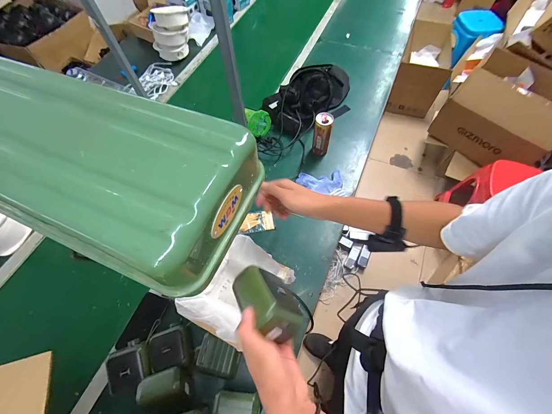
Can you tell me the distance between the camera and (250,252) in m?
0.537

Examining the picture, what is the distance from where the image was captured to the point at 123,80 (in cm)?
104.5

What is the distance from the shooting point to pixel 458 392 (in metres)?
0.270

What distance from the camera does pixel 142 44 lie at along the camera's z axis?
1257mm

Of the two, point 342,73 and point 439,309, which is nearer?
point 439,309

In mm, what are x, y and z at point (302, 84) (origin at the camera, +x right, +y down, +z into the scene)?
(100, -456, 966)

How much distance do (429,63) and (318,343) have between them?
2.144 metres

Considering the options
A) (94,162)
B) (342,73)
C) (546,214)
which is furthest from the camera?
(342,73)

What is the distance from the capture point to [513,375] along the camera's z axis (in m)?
0.234

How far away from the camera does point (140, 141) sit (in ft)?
0.681

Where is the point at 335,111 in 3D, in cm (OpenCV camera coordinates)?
(23.1, -37.4, 101.3)

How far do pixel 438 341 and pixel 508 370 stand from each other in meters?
0.105

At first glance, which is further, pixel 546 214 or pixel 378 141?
pixel 378 141

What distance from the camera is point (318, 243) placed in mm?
769

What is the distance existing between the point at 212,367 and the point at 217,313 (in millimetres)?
198

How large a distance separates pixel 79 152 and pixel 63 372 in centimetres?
71.5

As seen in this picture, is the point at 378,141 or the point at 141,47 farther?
the point at 378,141

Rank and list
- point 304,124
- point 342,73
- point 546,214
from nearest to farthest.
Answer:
point 546,214 < point 304,124 < point 342,73

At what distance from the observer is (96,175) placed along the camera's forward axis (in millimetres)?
193

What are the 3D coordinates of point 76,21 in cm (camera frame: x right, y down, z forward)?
(-125.4, -116.3, 163.0)

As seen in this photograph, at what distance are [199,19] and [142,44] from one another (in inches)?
12.11

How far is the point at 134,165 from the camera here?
0.195 metres

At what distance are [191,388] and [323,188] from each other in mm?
638
